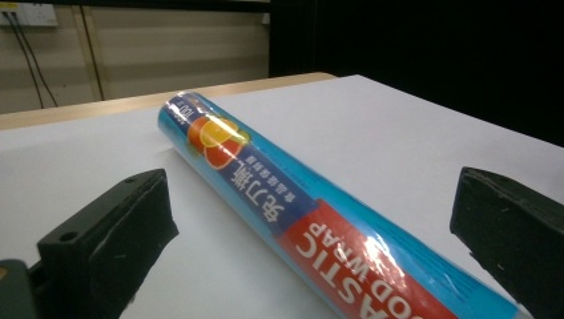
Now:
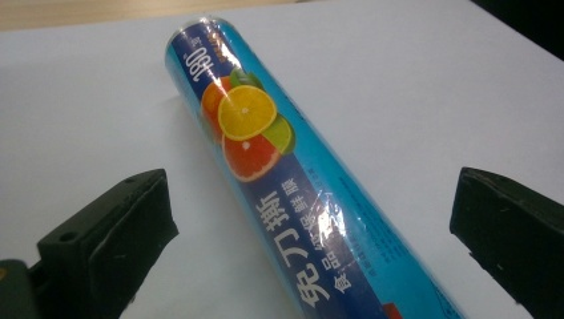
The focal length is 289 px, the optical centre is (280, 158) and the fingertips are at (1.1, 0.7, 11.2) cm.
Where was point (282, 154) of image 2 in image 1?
[244, 145]
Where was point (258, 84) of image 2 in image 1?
[224, 117]
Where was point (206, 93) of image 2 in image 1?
[191, 128]
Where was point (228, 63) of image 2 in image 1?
[203, 110]
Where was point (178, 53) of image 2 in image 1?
[168, 113]
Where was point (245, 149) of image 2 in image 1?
[220, 148]
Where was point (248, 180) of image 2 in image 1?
[223, 166]
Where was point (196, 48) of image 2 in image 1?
[180, 107]
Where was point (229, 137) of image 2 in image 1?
[208, 147]
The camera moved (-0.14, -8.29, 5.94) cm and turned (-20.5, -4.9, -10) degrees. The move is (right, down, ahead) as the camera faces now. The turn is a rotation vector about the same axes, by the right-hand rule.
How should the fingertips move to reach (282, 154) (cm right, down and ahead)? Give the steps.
Match in image 1: (244, 145)
Lens distortion: small
With the camera's turn undone = (244, 145) rotated by (20.5, 4.9, 10) degrees = (280, 31)
Parallax in y = 31 - 154 = -123 px
Pixels from centre = 31 - 158 = -127 px
Depth = (focal length × move down - pixels from centre × move ahead) / parallax = (289 × (-8.29) - (-127) × 5.94) / (-123) = (-2395.81 - (-754.38)) / (-123) = -1641.43 / (-123) = 13.3 cm
Right of the camera = (x - centre x) × depth / focal length = (282 - 280) × 13.3 / 289 = 0.1 cm
Down from the camera = (y - centre y) × depth / focal length = (154 - 158) × 13.3 / 289 = -0.2 cm
From the fingertips = (right, down, depth) - fingertips = (0.1, -0.2, 13.3) - (1.1, 0.7, 11.2) = (-1.0, -0.9, 2.1) cm
If I closed now, would that point be between the fingertips? no
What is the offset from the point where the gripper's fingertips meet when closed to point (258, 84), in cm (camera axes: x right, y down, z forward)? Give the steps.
Match in image 1: (224, 117)
Lens distortion: small
With the camera's turn undone = (224, 117) rotated by (20.5, 4.9, 10) degrees = (262, -6)
Parallax in y = -6 - 84 = -90 px
Pixels from centre = -6 - 158 = -164 px
Depth = (focal length × move down - pixels from centre × move ahead) / parallax = (289 × (-8.29) - (-164) × 5.94) / (-90) = (-2395.81 - (-974.16)) / (-90) = -1421.65 / (-90) = 15.8 cm
Right of the camera = (x - centre x) × depth / focal length = (258 - 280) × 15.8 / 289 = -1.2 cm
Down from the camera = (y - centre y) × depth / focal length = (84 - 158) × 15.8 / 289 = -4.0 cm
From the fingertips = (right, down, depth) - fingertips = (-1.2, -4.0, 15.8) - (1.1, 0.7, 11.2) = (-2.3, -4.7, 4.6) cm
If I closed now, would that point be between the fingertips? no
